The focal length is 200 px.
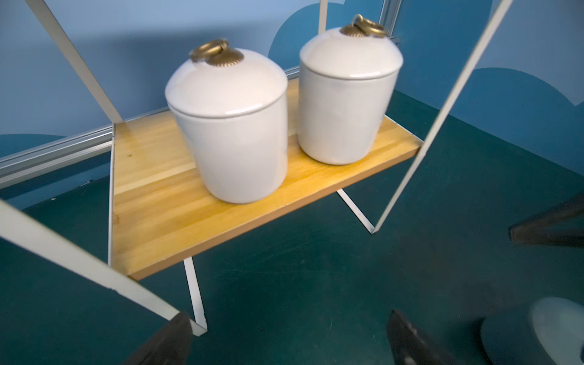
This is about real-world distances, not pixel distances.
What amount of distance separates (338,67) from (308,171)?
0.251ft

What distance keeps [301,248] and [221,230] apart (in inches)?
7.06

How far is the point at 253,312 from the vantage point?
10.10 inches

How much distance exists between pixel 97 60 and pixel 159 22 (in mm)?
116

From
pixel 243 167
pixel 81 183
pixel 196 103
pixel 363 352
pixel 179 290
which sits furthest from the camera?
pixel 81 183

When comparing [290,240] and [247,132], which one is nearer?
[247,132]

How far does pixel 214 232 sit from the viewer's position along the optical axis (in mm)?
144

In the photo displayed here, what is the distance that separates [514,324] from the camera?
0.201 m

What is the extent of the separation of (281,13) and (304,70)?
0.433 m

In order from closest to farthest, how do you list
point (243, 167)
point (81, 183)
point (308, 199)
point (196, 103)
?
point (196, 103)
point (243, 167)
point (308, 199)
point (81, 183)

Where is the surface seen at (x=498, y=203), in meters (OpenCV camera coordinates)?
(0.360, 0.015, 0.350)

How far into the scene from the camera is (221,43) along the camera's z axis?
0.385 feet

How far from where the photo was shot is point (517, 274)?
281mm

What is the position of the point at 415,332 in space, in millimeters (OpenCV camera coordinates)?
(46, 47, 74)

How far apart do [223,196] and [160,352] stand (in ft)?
0.314

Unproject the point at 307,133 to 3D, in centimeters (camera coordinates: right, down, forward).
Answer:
(1.6, -4.7, 17.3)

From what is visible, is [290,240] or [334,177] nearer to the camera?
[334,177]

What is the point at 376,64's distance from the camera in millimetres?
130

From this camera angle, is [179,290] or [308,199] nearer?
[308,199]

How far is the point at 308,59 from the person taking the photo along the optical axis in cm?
14.1

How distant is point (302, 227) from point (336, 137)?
0.187 m

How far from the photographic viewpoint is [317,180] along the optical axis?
170mm

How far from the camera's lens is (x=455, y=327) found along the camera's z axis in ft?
0.807
